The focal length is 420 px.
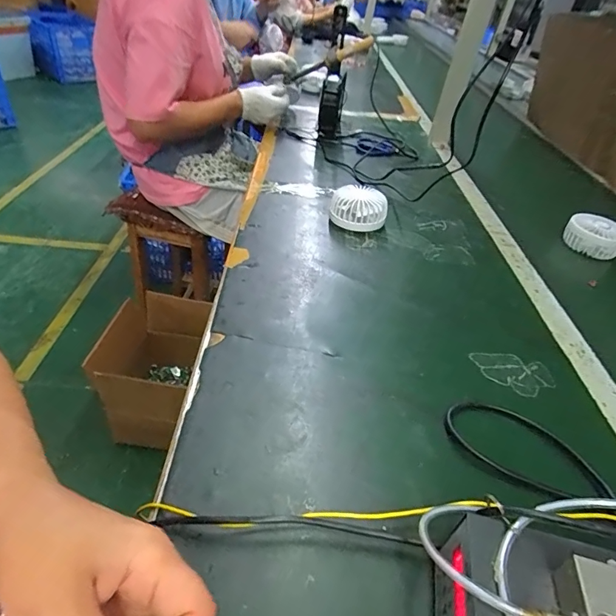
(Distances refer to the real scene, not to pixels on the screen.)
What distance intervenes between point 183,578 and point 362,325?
1.078 feet

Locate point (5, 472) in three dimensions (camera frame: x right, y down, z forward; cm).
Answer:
(-15.9, 8.6, 22.0)

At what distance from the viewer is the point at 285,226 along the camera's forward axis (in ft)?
2.120

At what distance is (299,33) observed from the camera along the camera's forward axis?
2.022m

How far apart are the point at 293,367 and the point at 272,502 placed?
5.52 inches

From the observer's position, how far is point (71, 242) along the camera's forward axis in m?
1.708

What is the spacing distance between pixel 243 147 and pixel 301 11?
1.457m

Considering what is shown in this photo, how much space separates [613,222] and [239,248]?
0.589 metres

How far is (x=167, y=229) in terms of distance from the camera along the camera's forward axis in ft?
3.178

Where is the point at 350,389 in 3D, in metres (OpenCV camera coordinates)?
(0.041, 0.079, 0.410)

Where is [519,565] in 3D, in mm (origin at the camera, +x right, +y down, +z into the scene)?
(120, 147, 238)

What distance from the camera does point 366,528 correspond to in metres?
0.298

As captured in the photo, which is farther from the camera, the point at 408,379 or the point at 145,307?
the point at 145,307

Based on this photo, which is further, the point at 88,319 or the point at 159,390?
the point at 88,319

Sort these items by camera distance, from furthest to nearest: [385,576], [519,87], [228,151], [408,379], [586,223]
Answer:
1. [519,87]
2. [228,151]
3. [586,223]
4. [408,379]
5. [385,576]

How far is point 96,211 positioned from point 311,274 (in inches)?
67.30

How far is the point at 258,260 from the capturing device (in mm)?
558

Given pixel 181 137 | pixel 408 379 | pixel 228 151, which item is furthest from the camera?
pixel 228 151

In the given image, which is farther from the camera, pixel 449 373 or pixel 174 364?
pixel 174 364

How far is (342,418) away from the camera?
0.387 meters

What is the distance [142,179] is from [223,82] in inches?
10.79

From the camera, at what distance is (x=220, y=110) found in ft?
2.954

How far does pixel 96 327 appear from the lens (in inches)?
53.73
